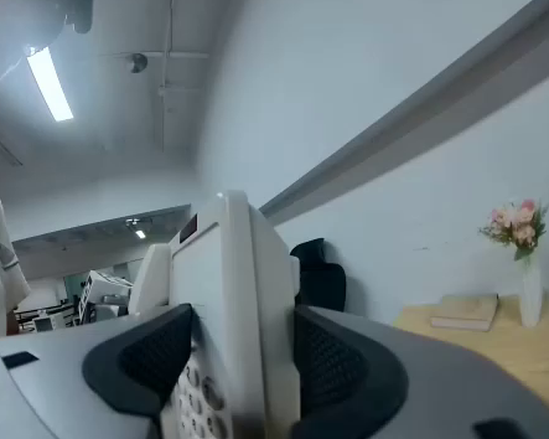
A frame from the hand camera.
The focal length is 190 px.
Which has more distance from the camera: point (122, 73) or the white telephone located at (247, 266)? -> Point (122, 73).
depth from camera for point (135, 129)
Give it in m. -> 2.24 metres.
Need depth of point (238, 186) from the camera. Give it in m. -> 1.66 metres.
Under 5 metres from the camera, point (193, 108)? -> Yep.
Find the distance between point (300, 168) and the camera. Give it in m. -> 0.98 metres.
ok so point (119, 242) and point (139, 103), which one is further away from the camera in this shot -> Point (119, 242).
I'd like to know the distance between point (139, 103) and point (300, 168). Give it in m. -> 2.44 metres.
